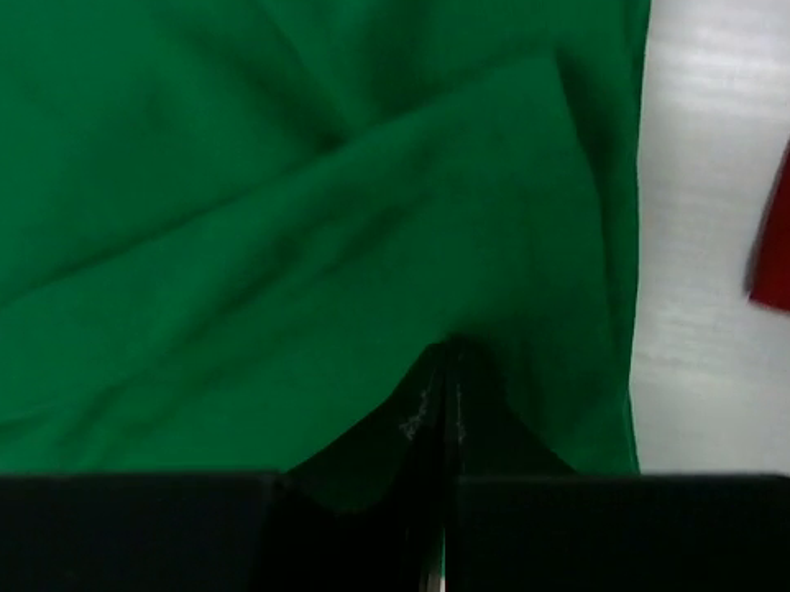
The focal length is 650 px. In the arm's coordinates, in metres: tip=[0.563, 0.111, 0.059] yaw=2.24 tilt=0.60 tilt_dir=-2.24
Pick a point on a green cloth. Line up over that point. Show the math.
Green cloth: at (243, 181)
Going straight down, the gripper lands at: (455, 345)
Offset right in the picture ≈ -0.049 m
Offset up in the picture ≈ 0.038 m
Picture right, in the arm's axes = (cos(yaw), sin(yaw)) = (cos(2.24), sin(2.24)) = (-0.620, 0.784)
Picture up, in the arm's axes = (-sin(yaw), cos(yaw)) = (-0.784, -0.620)
Move = offset right × picture right + offset up × picture up = -0.049 × (-0.620, 0.784) + 0.038 × (-0.784, -0.620) = (0.001, -0.062) m
Goal = tip + move = (0.563, 0.111) + (0.001, -0.062) = (0.564, 0.049) m
Distance to move = √(0.001² + (-0.062)²) = 0.062 m
Lined up before moving (within 0.02 m)? 0.062 ≥ 0.02, so no
